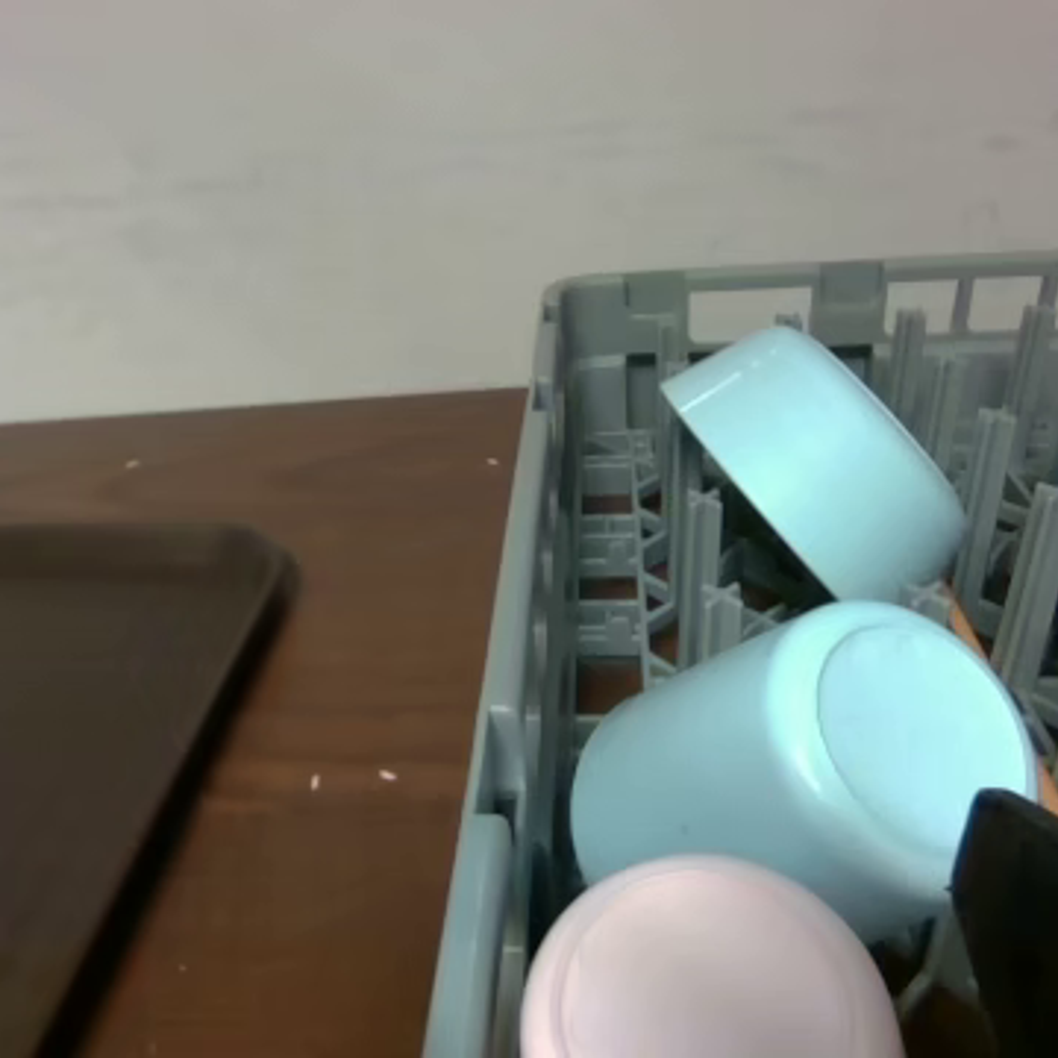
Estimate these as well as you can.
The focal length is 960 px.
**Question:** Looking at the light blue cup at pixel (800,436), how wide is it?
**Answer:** 5.0 centimetres.

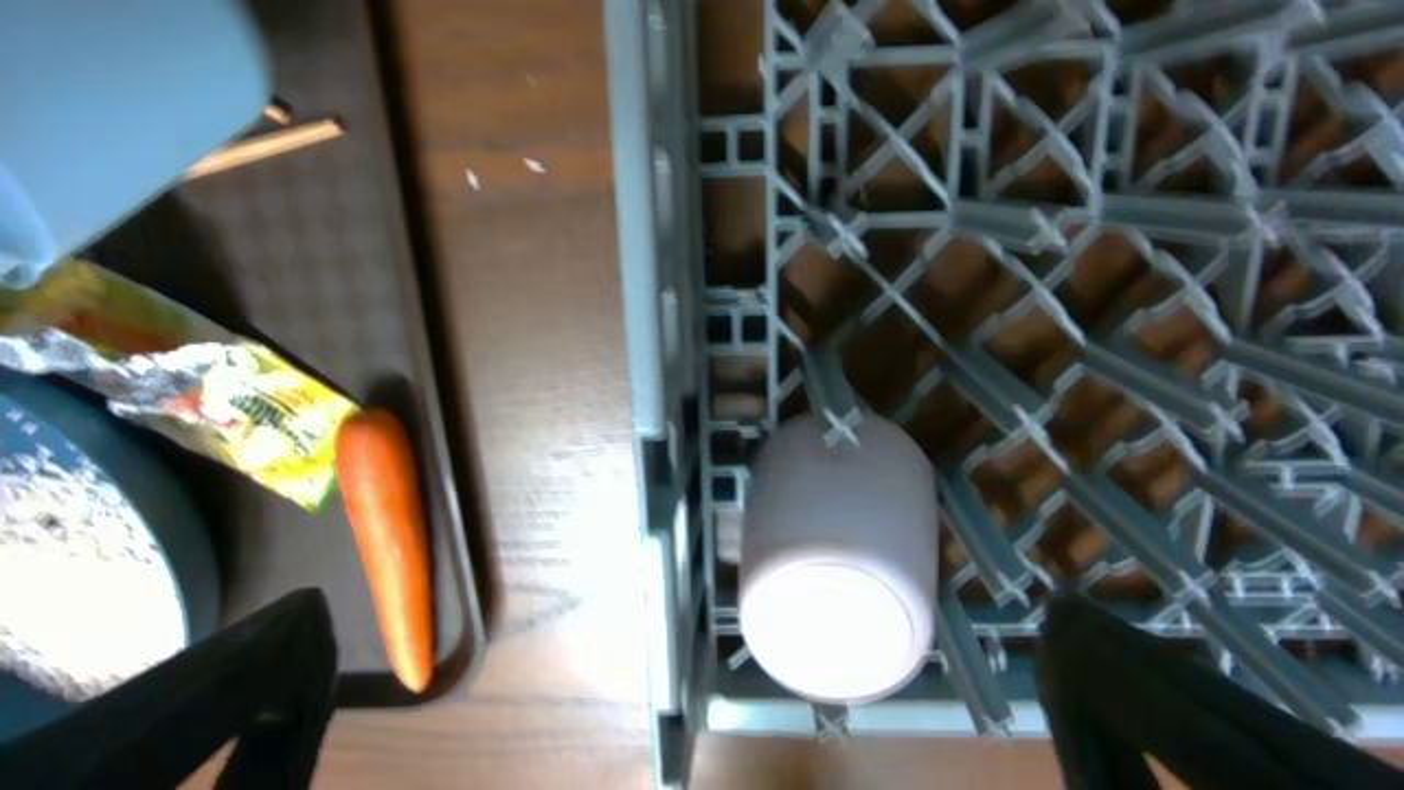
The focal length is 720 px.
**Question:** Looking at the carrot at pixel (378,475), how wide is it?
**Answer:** 2.7 centimetres.

